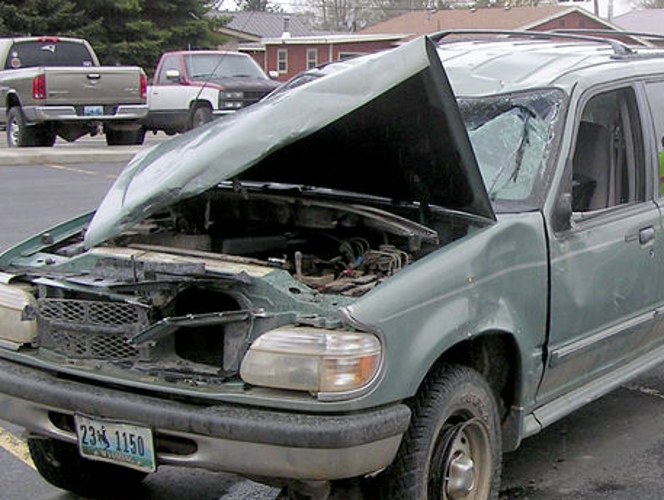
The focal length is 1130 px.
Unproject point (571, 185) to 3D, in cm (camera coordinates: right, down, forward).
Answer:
(102, -27, 475)

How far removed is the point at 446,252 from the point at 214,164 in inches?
34.2

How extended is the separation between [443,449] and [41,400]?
4.65 ft

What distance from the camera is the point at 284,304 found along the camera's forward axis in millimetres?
3702

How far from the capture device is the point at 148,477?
16.2 ft

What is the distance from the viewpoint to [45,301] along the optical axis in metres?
4.10

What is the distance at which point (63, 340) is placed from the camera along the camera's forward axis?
4.06 metres

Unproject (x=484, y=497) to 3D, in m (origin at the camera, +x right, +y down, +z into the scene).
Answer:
(0.57, 0.92, 4.20)

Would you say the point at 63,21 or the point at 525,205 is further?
the point at 63,21

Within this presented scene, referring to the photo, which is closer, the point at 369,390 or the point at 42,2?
the point at 369,390

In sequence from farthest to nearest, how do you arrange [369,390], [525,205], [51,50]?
[51,50], [525,205], [369,390]

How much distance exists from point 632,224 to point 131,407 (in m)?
2.43

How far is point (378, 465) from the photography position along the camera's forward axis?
3.63 metres

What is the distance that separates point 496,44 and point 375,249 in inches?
79.1

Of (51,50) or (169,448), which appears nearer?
(169,448)

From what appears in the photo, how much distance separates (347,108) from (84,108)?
15998 mm

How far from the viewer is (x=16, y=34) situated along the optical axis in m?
39.0

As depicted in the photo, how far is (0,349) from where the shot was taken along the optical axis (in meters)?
4.26

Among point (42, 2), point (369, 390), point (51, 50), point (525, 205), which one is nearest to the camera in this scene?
point (369, 390)

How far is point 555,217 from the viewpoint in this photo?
4486 mm

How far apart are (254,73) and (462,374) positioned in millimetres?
18492

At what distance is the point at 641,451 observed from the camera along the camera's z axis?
5.31 meters

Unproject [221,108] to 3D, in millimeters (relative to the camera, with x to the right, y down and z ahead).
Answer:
(-1989, -2555, 20452)
